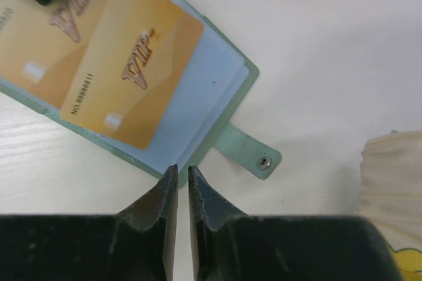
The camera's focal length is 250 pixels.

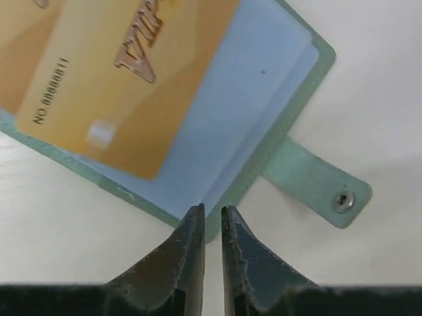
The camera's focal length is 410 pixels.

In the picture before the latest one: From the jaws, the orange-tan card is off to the left as seen in the photo.
